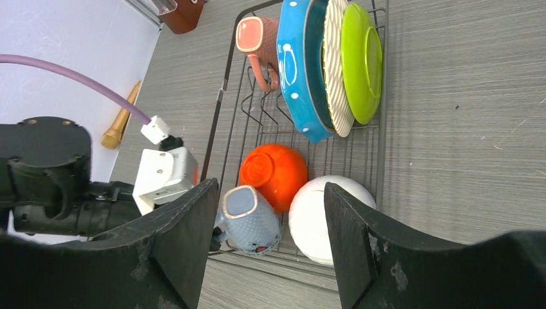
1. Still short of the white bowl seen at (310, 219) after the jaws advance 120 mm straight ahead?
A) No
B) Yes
A
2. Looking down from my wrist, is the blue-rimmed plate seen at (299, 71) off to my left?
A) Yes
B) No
B
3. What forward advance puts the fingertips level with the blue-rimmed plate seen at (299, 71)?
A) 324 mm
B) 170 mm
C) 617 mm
B
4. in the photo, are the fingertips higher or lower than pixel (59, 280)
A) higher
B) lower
A
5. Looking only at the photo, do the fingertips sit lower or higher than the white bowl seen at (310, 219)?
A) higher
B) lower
A
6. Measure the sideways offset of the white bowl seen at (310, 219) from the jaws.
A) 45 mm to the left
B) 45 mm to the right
B
